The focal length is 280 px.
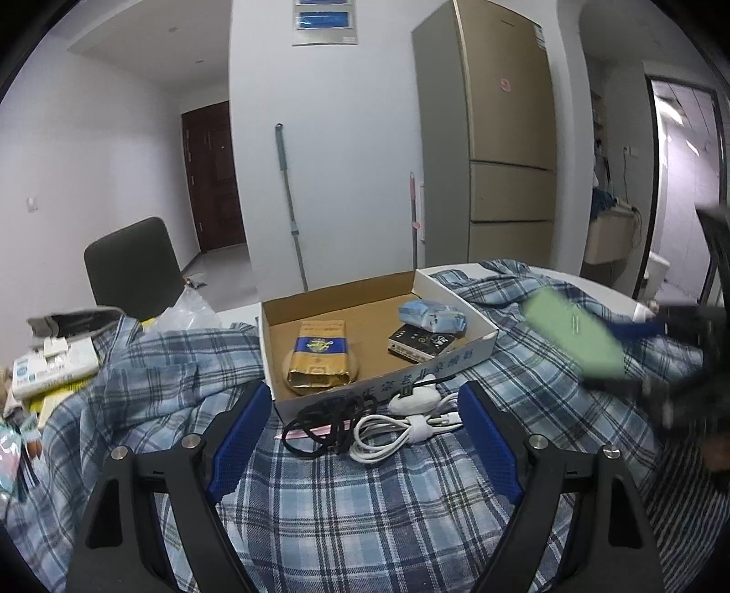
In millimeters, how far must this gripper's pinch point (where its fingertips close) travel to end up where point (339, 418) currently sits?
104

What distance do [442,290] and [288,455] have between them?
28.1 cm

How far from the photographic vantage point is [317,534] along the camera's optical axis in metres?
0.145

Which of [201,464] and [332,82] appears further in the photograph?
[332,82]

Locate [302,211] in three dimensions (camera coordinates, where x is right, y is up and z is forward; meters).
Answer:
(-0.307, 0.476, 1.307)

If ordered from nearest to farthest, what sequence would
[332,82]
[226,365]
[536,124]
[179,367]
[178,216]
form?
[179,367] → [226,365] → [536,124] → [332,82] → [178,216]

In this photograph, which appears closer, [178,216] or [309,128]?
[309,128]

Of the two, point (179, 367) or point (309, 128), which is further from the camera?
point (309, 128)

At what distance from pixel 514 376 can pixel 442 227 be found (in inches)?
45.30

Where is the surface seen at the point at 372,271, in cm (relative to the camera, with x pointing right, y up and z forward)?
(4.2, 20.2, 154.5)

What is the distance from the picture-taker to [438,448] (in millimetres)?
205

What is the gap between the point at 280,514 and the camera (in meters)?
0.159

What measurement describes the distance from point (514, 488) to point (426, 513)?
0.137m

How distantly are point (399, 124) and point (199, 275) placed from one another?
267.4 cm

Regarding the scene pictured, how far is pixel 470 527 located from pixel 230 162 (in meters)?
4.135

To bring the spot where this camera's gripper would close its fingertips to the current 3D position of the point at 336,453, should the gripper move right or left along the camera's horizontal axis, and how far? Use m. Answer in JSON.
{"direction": "left", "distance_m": 0.022}

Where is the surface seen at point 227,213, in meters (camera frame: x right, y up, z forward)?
(-1.925, 1.328, 3.450)

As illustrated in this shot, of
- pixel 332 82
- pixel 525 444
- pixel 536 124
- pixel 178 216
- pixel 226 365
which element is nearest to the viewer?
pixel 525 444

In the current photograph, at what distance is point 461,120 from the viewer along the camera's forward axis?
0.882 metres

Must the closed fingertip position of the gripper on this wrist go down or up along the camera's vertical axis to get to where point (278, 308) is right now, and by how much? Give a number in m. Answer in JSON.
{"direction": "up", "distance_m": 0.035}

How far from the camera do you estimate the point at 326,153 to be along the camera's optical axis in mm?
1206

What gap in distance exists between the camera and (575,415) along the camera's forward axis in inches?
8.12

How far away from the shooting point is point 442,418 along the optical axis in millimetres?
218

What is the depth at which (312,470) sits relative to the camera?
19.7 cm

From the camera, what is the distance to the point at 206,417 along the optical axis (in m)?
0.234

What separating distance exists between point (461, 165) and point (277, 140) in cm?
84.2

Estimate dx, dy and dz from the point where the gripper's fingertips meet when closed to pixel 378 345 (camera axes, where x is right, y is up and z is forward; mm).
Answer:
(16, -11, 204)
